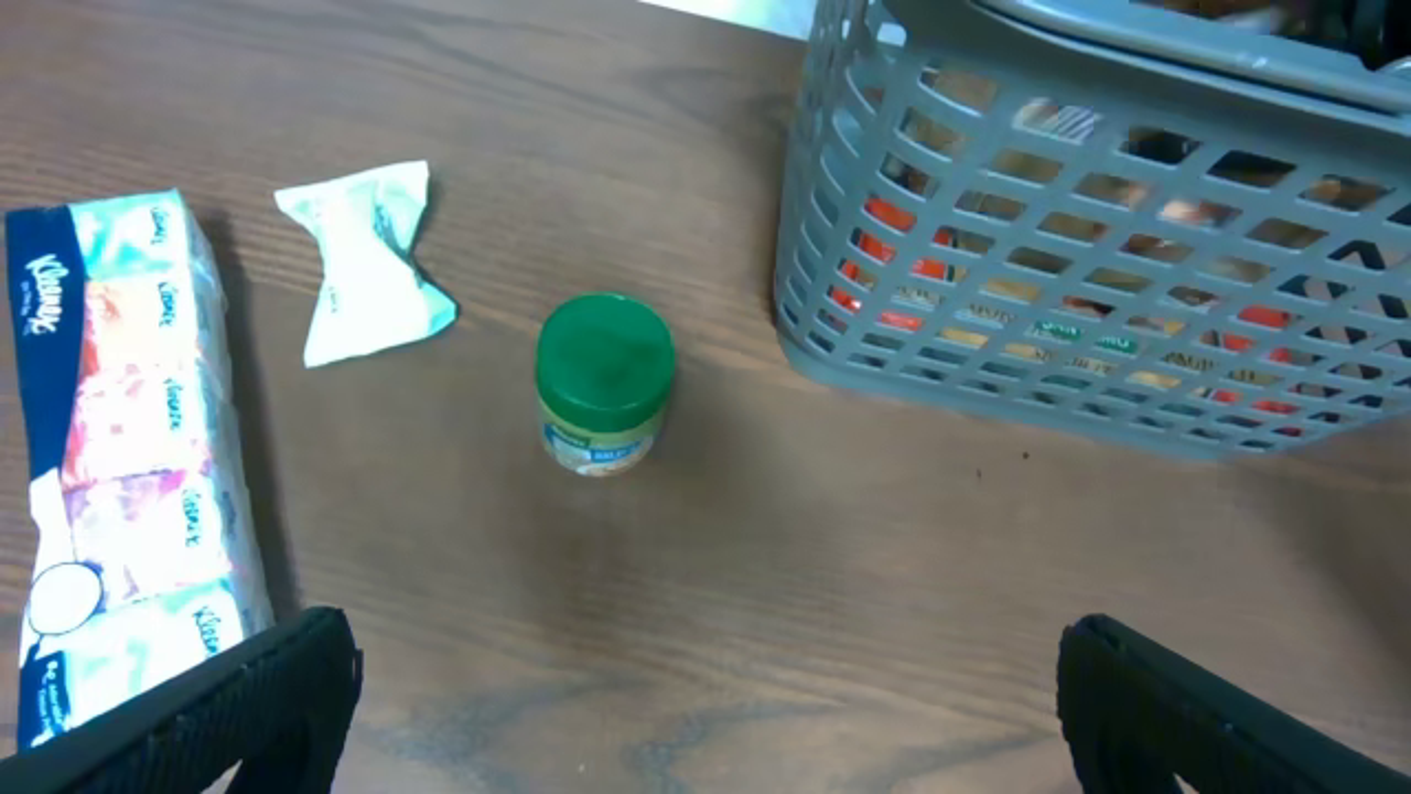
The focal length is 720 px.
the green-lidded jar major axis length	3.8 in
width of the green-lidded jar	2.4 in
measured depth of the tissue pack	12.0 in
